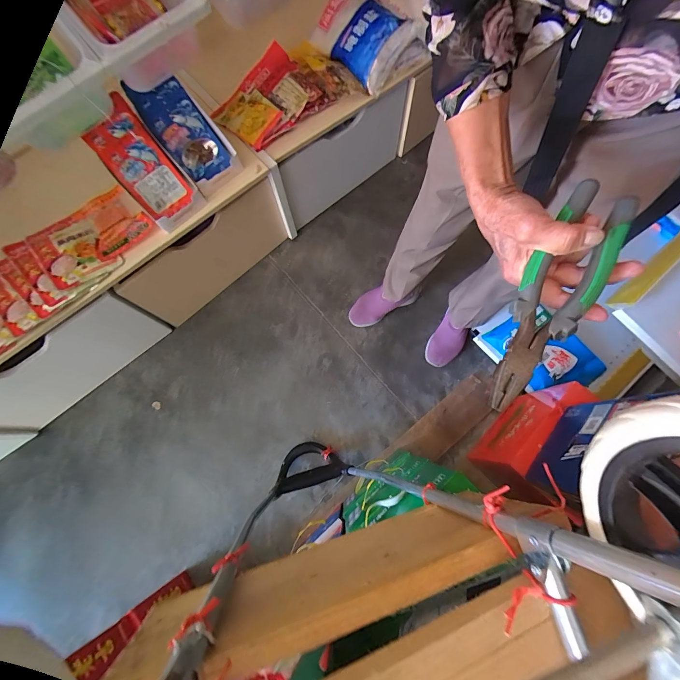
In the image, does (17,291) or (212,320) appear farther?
(212,320)

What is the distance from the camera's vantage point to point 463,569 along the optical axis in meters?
0.23

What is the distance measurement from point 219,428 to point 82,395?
461 mm

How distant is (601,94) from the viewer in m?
0.33

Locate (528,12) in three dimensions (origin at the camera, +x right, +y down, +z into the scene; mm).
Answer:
(189, -327, 317)

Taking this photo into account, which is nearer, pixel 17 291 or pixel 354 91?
pixel 17 291

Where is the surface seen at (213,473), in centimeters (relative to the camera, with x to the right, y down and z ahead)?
(-36.1, 38.1, 90.2)

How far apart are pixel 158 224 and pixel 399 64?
0.75 metres

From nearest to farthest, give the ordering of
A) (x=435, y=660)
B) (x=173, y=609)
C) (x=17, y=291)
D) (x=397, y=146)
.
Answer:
1. (x=435, y=660)
2. (x=173, y=609)
3. (x=17, y=291)
4. (x=397, y=146)

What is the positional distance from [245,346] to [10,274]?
0.56 metres

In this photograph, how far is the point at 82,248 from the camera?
72.6 centimetres

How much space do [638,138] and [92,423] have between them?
4.434 feet

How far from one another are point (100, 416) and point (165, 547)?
0.45 metres

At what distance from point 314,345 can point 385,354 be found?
22.4 cm

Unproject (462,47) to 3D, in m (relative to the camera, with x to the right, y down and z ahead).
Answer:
(0.109, -0.261, 0.282)

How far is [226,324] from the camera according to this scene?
101.6cm

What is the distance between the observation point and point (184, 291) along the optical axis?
956mm

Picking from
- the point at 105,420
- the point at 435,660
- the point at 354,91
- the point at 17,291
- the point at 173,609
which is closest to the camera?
the point at 435,660

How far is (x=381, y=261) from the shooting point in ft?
3.52

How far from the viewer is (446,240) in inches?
25.44

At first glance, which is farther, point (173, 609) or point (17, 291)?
point (17, 291)

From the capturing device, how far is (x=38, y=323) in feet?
2.38

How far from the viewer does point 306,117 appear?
813 millimetres
